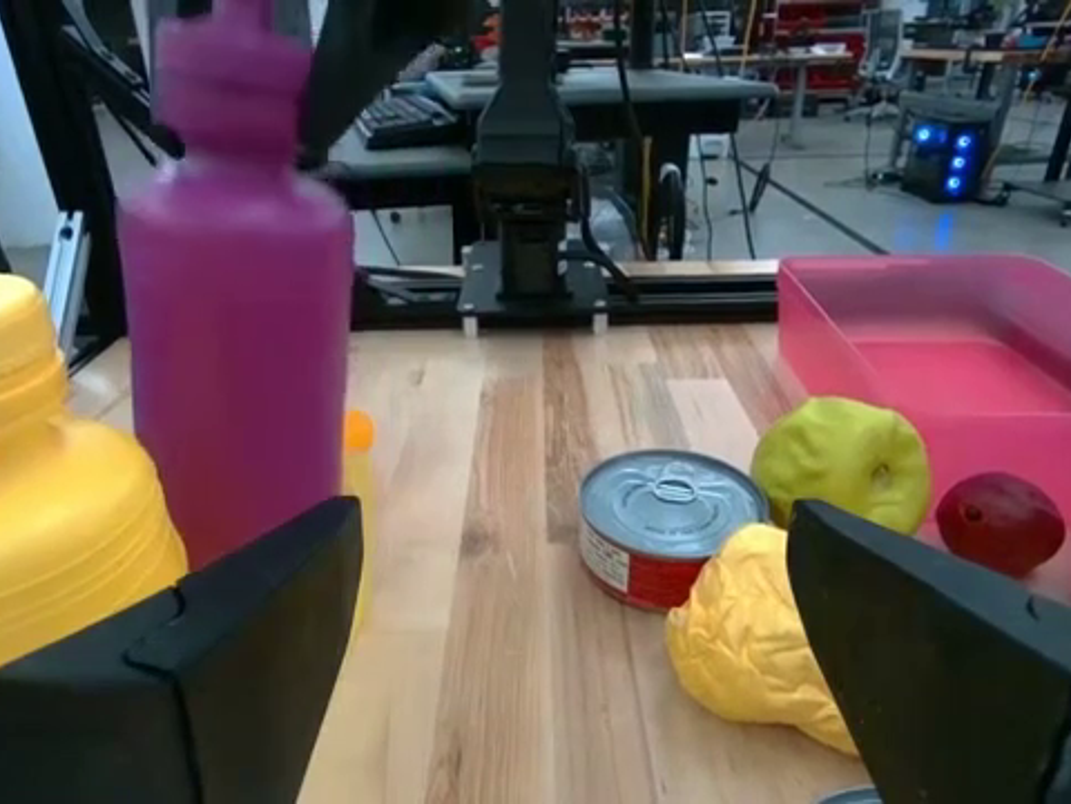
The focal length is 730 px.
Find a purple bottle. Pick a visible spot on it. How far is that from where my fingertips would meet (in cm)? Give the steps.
Where the fingertips would meet: pixel (577, 527), depth: about 10.9 cm
Purple bottle: pixel (235, 231), depth: about 21.0 cm
Ahead = object depth - fingertip depth = 21.0 - 10.9 = 10.1 cm
Right of the fingertips: about -9.0 cm
Down from the fingertips: about -6.9 cm
Total distance = sqrt(ahead^2 + right^2 + down^2) = sqrt(10.1^2 + (-9.0)^2 + (-6.9)^2) = 15.2 cm
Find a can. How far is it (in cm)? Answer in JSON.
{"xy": [668, 499], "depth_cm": 34.0}
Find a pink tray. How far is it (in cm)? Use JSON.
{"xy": [1054, 389], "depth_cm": 48.7}
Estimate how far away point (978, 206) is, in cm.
405.9
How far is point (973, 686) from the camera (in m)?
0.07
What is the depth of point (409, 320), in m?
0.62
